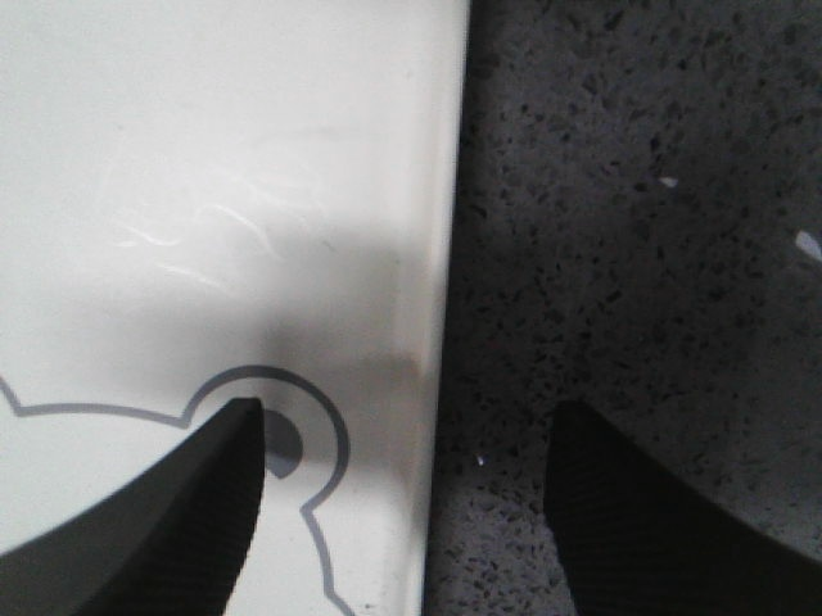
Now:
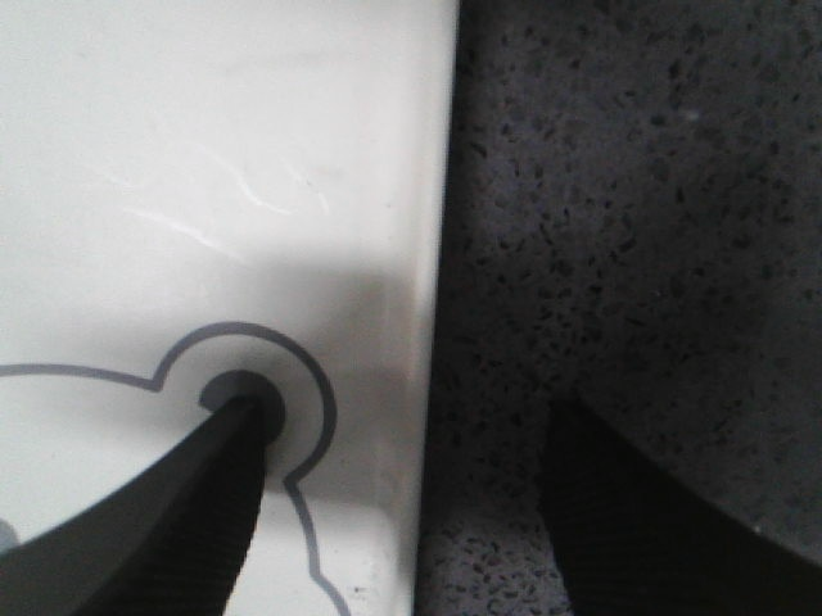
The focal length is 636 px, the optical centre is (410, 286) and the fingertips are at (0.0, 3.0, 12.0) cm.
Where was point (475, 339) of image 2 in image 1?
[476, 379]
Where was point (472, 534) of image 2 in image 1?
[472, 554]
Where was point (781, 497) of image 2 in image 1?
[754, 521]
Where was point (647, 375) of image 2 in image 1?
[632, 412]
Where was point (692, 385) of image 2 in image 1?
[672, 421]
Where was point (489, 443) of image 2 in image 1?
[489, 473]
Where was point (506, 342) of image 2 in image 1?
[504, 381]
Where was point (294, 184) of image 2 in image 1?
[314, 243]
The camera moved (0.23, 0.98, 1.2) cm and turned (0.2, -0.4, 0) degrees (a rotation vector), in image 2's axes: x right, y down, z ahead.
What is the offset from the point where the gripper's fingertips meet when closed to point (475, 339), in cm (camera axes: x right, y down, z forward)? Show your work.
Match in image 1: (476, 379)
Lens distortion: small
With the camera's turn undone = (476, 379) rotated by (-0.2, 0.4, 0) degrees = (481, 381)
Disparity in y = 381 - 339 = 42 px
Pixels from centre = 381 - 286 = 95 px
Depth = (focal length * move down - pixels from centre * move ahead) / disparity = (636 * 0.98 - 95 * 1.2) / 42 = (623.28 - 114) / 42 = 509.28 / 42 = 12.1 cm
Right of the camera = (x - centre x) * depth / focal length = (475 - 410) * 12.1 / 636 = 1.2 cm
Down from the camera = (y - centre y) * depth / focal length = (339 - 286) * 12.1 / 636 = 1.0 cm
Offset = (right, down, depth) - fingertips = (1.2, 1.0, 12.1) - (0.0, 3.0, 12.0) = (1.2, -2.0, 0.1) cm
Between the fingers? no
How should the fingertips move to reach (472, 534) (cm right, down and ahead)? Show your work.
Match in image 1: (472, 554)
Lens distortion: small
With the camera's turn undone = (472, 554) rotated by (-0.2, 0.4, 0) degrees = (477, 557)
Disparity in y = 557 - 534 = 23 px
Pixels from centre = 557 - 286 = 271 px
Depth = (focal length * move down - pixels from centre * move ahead) / disparity = (636 * 0.98 - 271 * 1.2) / 23 = (623.28 - 325.2) / 23 = 298.08 / 23 = 13.0 cm
Right of the camera = (x - centre x) * depth / focal length = (472 - 410) * 13.0 / 636 = 1.3 cm
Down from the camera = (y - centre y) * depth / focal length = (534 - 286) * 13.0 / 636 = 5.1 cm
Offset = (right, down, depth) - fingertips = (1.3, 5.1, 13.0) - (0.0, 3.0, 12.0) = (1.3, 2.1, 1.0) cm
Between the fingers? no
